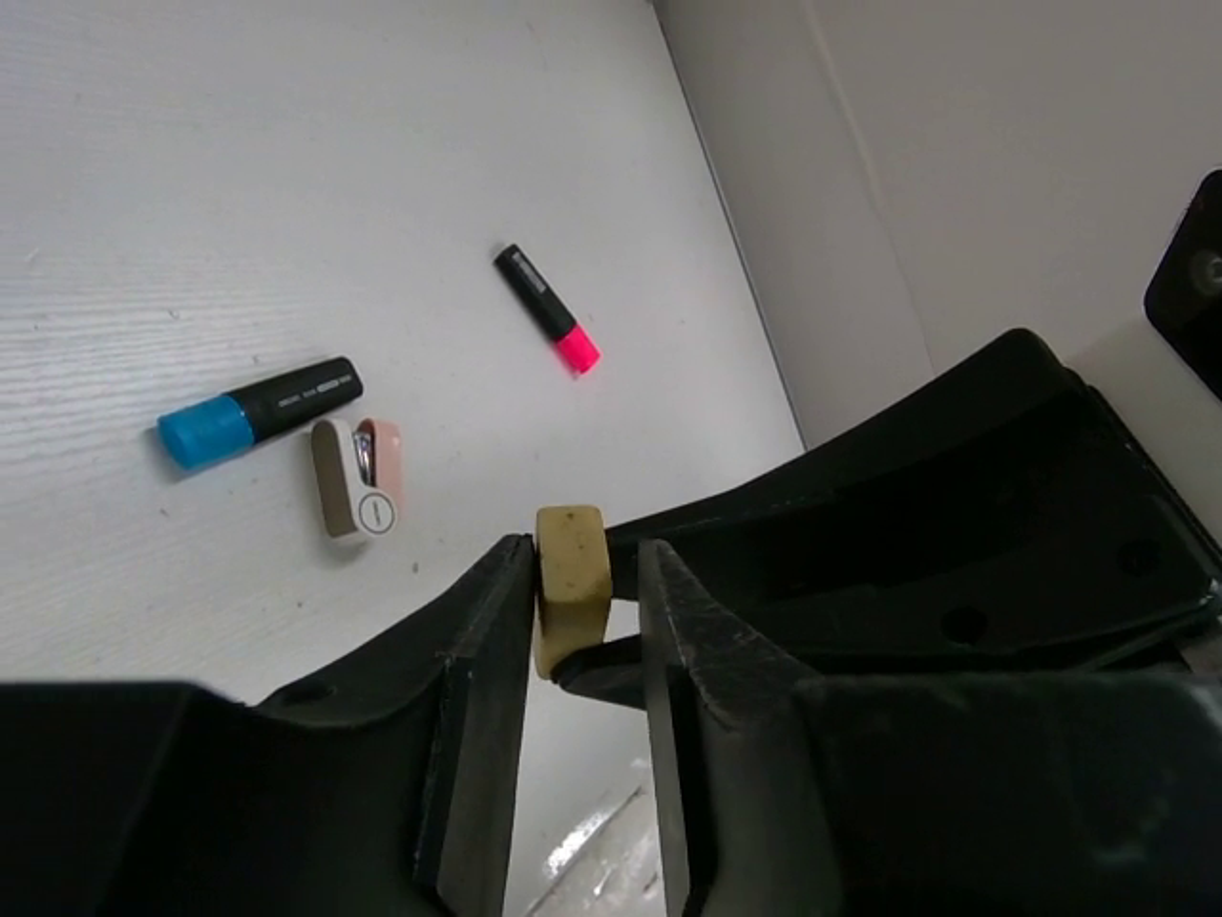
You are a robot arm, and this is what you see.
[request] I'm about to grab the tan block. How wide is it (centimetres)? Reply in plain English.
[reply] Something like 1.3 cm.
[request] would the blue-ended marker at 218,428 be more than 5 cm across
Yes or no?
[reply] No
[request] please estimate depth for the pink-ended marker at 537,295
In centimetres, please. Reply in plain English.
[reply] Approximately 53.0 cm.
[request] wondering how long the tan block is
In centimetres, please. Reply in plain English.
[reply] It's 2.8 cm long.
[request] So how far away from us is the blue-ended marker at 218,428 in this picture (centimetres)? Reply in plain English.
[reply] I'd estimate 32.9 cm.
